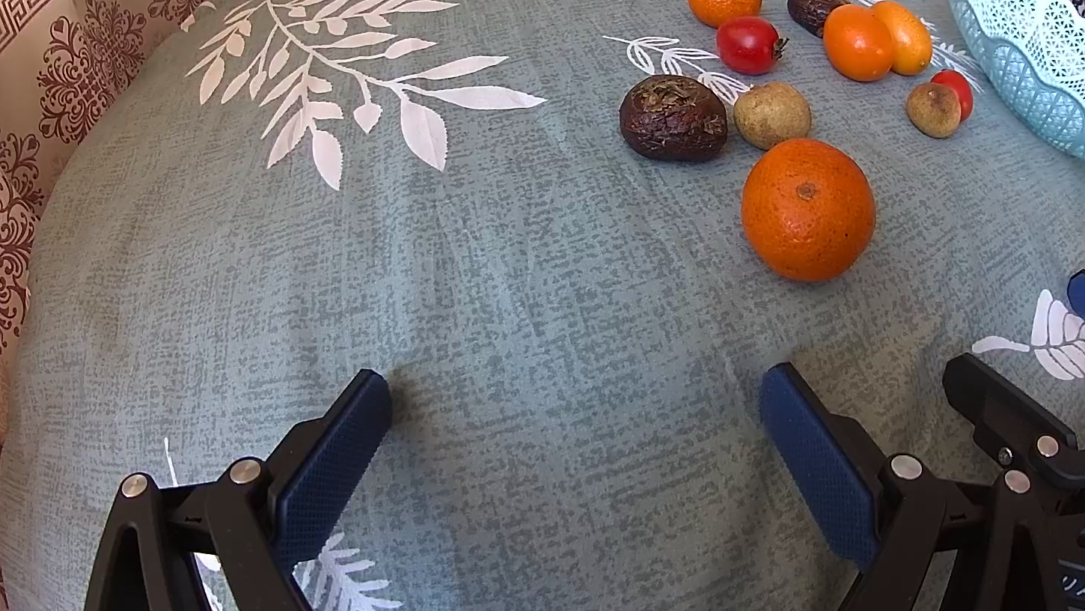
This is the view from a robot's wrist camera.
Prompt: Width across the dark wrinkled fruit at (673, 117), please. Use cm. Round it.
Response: Roughly 4 cm

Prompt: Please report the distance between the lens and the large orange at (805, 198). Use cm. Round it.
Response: Roughly 11 cm

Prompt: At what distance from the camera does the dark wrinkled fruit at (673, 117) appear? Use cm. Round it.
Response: Roughly 14 cm

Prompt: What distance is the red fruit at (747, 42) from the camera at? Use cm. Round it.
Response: Roughly 18 cm

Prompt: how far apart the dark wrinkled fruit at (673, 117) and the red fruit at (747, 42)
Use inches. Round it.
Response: Roughly 3 in

